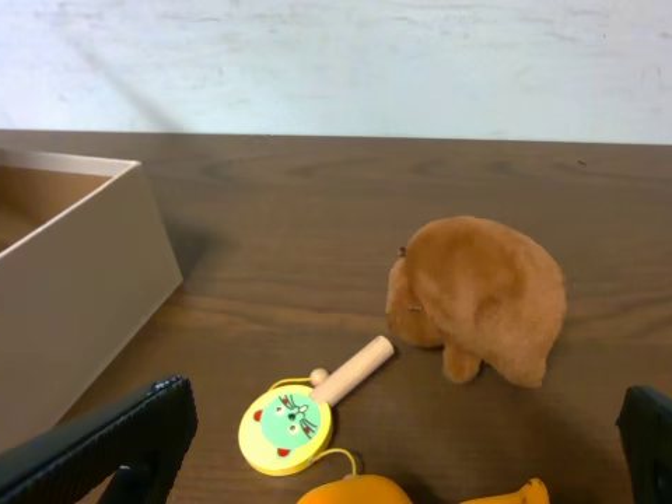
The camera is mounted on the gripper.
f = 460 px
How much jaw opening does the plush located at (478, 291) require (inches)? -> 4.1 in
